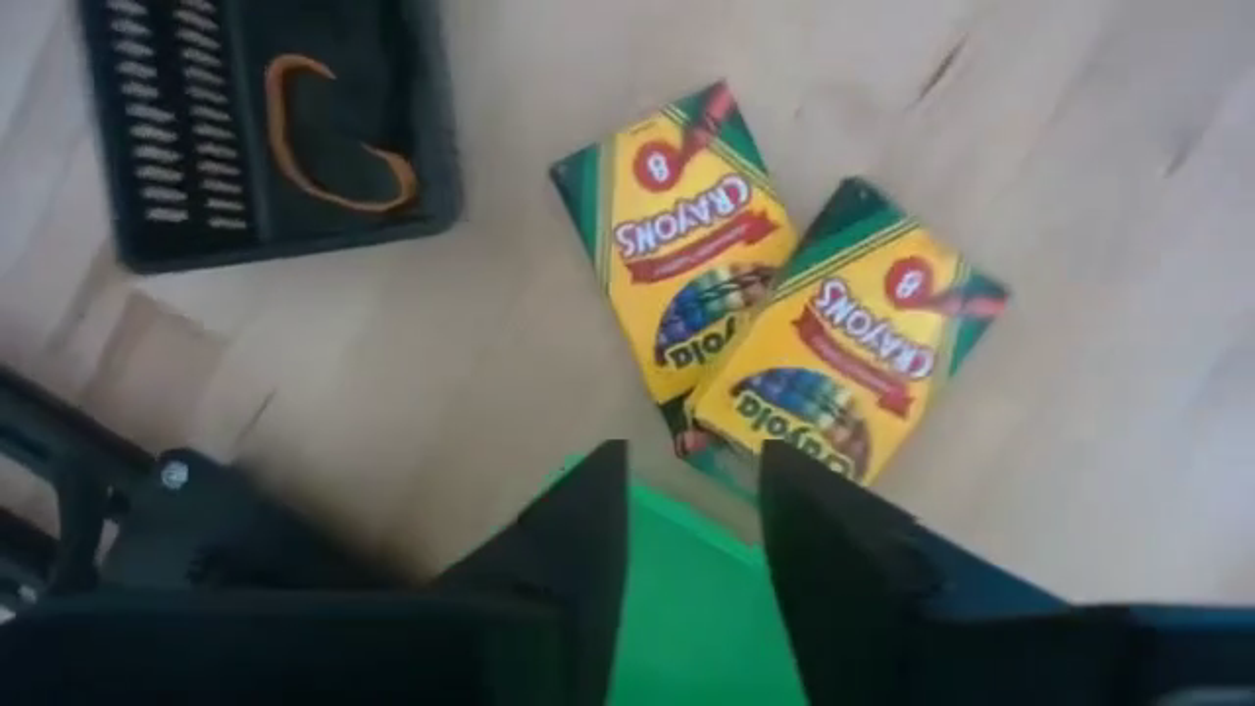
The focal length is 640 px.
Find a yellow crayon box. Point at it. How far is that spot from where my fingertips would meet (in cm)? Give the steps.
Where the fingertips would meet: pixel (692, 470), depth ≈ 11.0 cm
Yellow crayon box: pixel (877, 312), depth ≈ 21.9 cm
Ahead = object depth - fingertip depth = 21.9 - 11.0 = 10.9 cm
Right of the fingertips ≈ 7.4 cm
Down from the fingertips ≈ -3.5 cm
Distance = √(ahead² + right² + down²) = √(10.9² + 7.4² + (-3.5)²) = 13.6 cm
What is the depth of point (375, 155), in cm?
24.4
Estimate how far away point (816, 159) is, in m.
0.234
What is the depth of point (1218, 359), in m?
0.227
